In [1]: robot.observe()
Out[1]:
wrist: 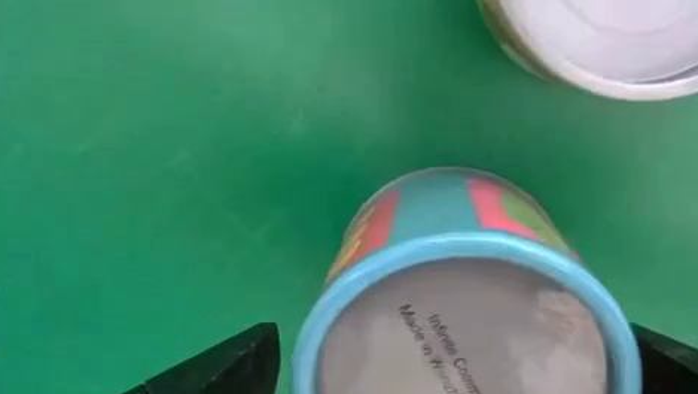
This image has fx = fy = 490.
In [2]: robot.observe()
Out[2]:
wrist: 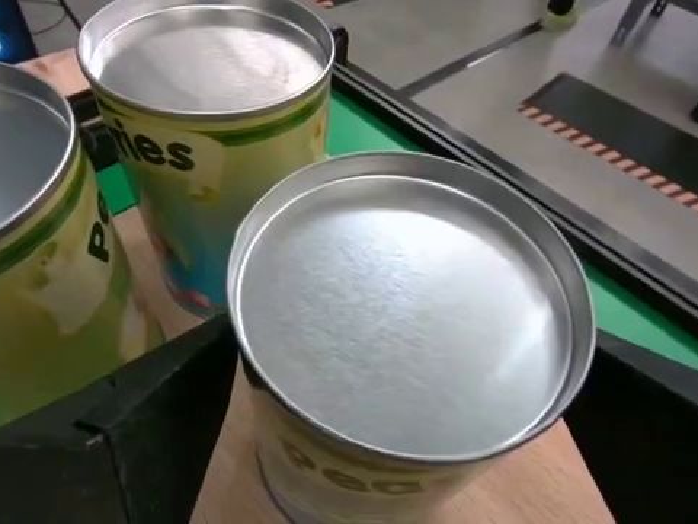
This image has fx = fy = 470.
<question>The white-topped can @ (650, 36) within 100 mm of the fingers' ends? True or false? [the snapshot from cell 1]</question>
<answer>True</answer>
